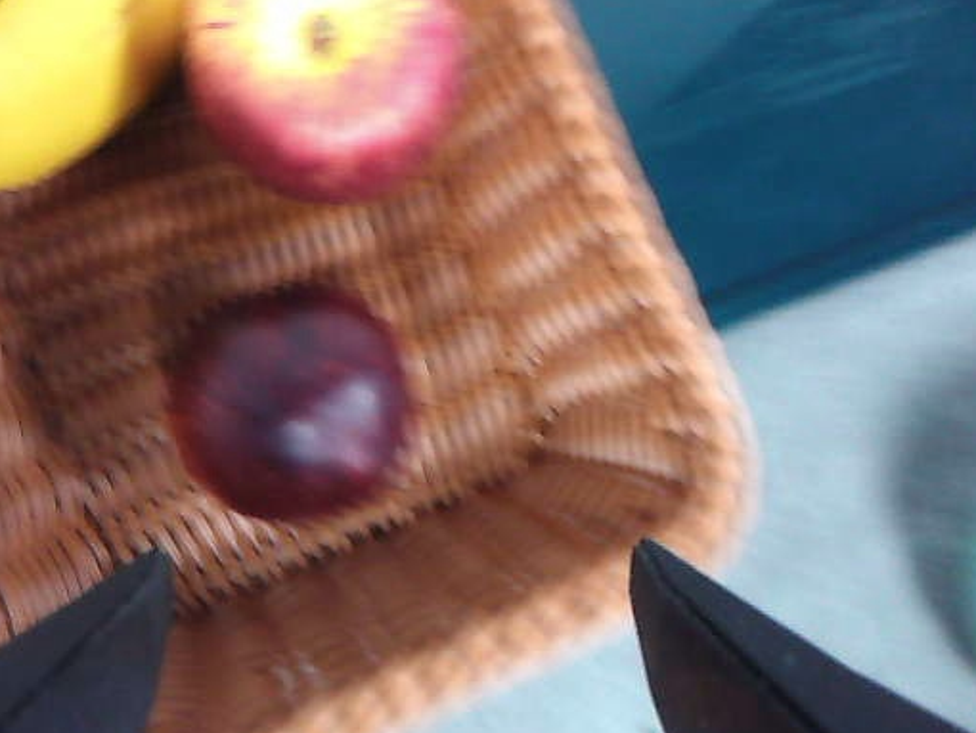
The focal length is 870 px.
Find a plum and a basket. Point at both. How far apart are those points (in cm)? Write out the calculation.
Plum: at (291, 402), depth ~ 19.1 cm
Basket: at (582, 399), depth ~ 24.9 cm
Offset in the image plane ~ 7.6 cm
Depth offset = 24.9 - 19.1 = 5.8 cm
Straight-line distance = sqrt(offset in the image plane**2 + depth offset**2) = sqrt(7.6**2 + 5.8**2) = 9.6 cm
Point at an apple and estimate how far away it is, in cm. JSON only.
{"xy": [322, 44], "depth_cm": 20.4}
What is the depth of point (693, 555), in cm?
21.0
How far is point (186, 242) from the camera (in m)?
0.255
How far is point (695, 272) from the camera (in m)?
0.290
